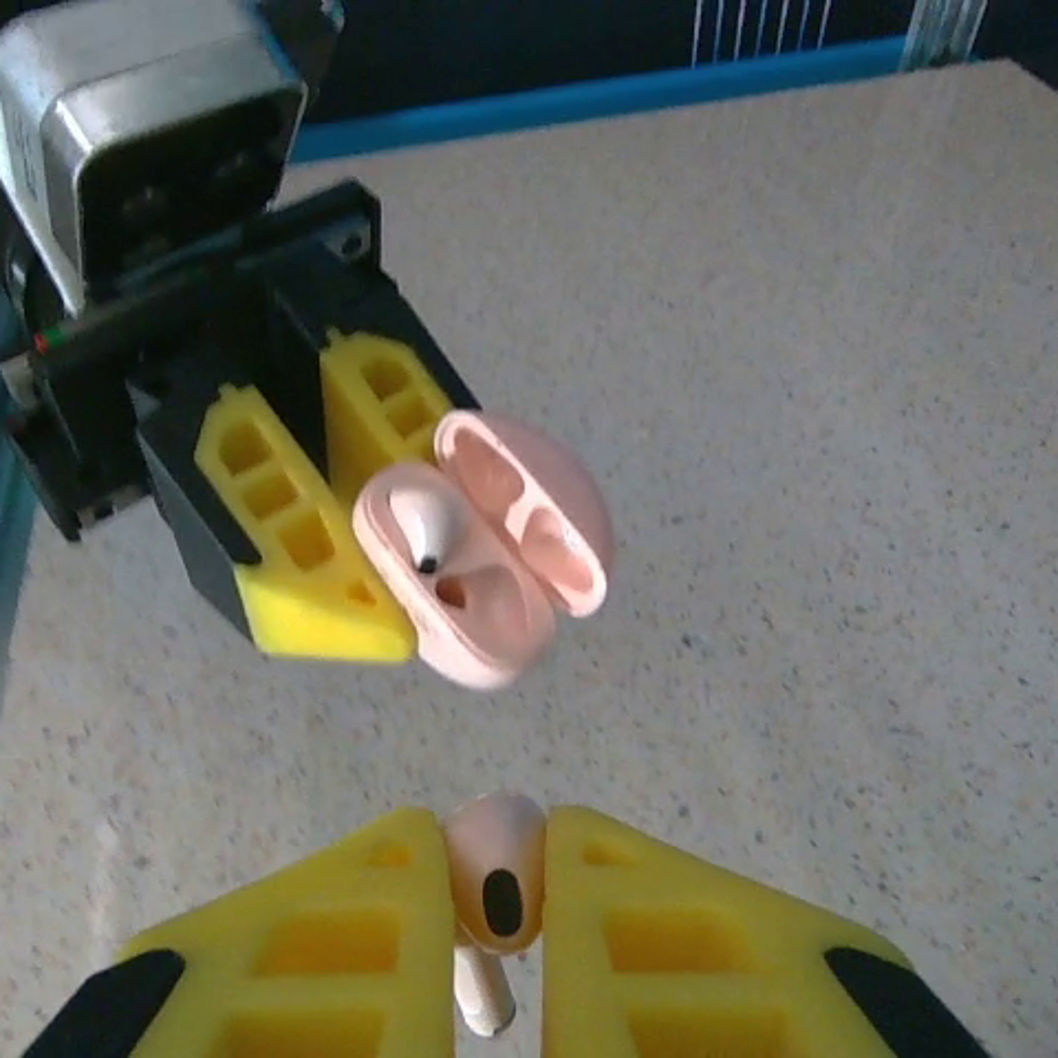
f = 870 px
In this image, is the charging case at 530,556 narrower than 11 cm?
yes
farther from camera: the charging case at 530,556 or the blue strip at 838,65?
Probably the blue strip.
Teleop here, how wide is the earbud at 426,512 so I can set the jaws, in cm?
Around 1.1 cm across.
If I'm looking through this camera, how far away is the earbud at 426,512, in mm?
It's roughly 163 mm from the lens.
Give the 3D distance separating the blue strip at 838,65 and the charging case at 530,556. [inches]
Looks like 29.4 in.
